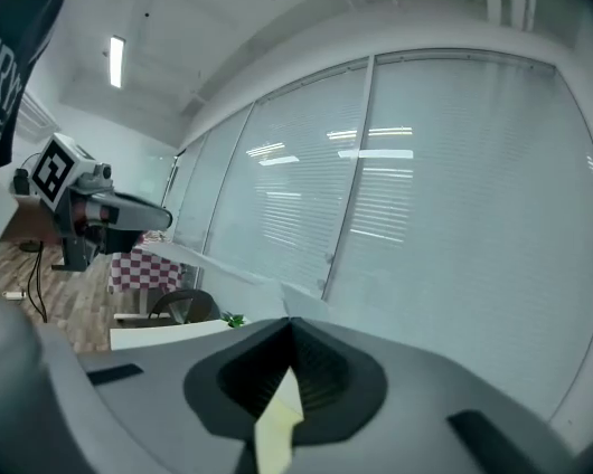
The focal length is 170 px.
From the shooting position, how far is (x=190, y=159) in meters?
1.99

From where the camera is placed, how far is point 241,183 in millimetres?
1103

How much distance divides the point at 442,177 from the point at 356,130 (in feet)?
1.39

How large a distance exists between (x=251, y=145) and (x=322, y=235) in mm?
918

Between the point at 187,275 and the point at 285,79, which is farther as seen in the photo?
the point at 187,275

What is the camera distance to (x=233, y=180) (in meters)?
1.18

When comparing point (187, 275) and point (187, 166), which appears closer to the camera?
point (187, 275)

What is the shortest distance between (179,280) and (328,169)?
1.46 metres

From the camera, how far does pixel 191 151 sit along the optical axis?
2042mm

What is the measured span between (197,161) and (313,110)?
1626 millimetres

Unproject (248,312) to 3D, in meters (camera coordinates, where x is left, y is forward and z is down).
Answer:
(0.259, 0.869, 0.417)

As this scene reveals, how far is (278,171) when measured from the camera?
0.92 metres

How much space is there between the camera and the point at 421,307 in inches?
17.49

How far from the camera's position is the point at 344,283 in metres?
0.61

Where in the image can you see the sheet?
(271, 290)

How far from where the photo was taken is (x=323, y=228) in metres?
0.69

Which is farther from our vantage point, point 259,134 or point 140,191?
point 140,191

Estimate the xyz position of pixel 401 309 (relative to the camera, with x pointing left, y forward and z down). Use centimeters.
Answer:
(-34.0, 48.0, 23.6)
